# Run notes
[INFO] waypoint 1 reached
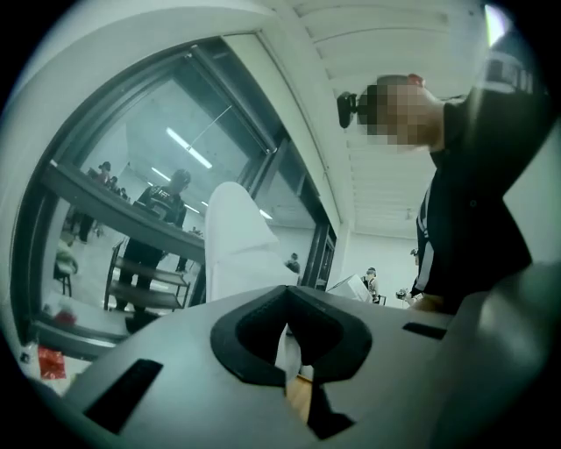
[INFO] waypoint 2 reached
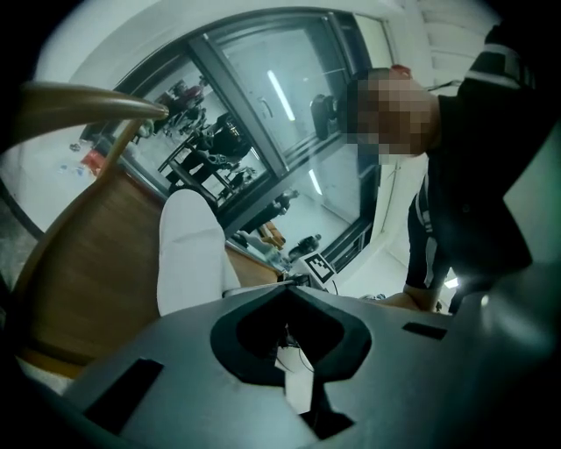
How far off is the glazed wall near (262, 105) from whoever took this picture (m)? 0.526 meters
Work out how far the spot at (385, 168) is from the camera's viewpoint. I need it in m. 1.201 meters
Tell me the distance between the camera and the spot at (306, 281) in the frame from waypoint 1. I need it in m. 1.925 meters
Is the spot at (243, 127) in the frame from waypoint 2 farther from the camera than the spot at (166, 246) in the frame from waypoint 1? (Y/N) Y
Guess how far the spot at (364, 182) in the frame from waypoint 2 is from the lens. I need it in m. 1.509 meters
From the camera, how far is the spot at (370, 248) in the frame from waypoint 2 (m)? 2.479 meters
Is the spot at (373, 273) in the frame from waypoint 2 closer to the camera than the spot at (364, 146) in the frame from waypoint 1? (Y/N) N
